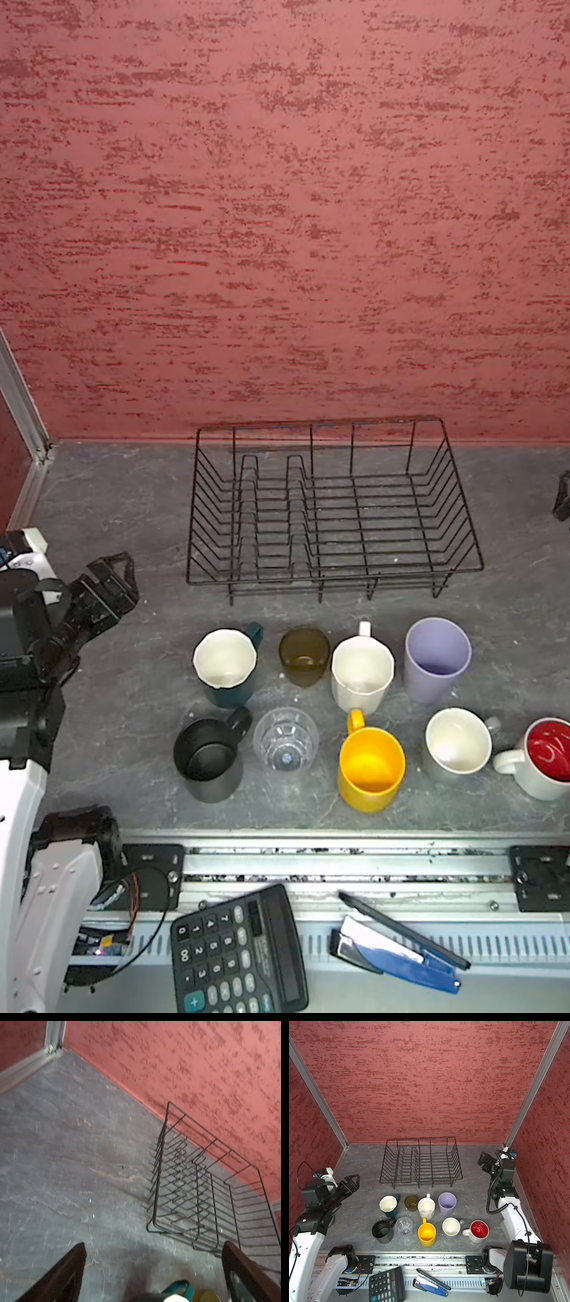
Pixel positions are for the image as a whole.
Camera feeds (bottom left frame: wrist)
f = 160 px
Estimate the gripper-frame move that brings the fingertips to the teal mug at [179, 1288].
A: 1.8 inches to the left, 8.5 inches up and 3.5 inches forward B: 1.8 inches to the right, 8.5 inches down and 3.5 inches forward C: 1.8 inches to the right, 8.5 inches up and 3.5 inches forward D: 1.8 inches to the left, 8.5 inches down and 3.5 inches forward
B

